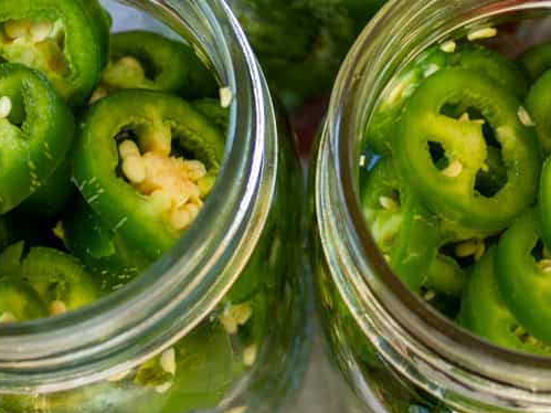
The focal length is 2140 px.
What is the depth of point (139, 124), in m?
0.347
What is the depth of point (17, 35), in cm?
35.8
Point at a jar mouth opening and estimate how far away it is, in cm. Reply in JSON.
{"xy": [48, 336], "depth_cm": 31.9}
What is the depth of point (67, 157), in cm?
34.8
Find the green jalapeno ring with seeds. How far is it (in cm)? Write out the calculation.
Pixel: (465, 147)
Edge pixels: (430, 76), (505, 225)
Apparent size = sqrt((505 - 430)**2 + (225 - 76)**2) = 167 px
Real size ~ 2.7 cm
Distance from the camera = focal length * real size / apparent size = 2140 * 2.7 / 167 = 34.6 cm
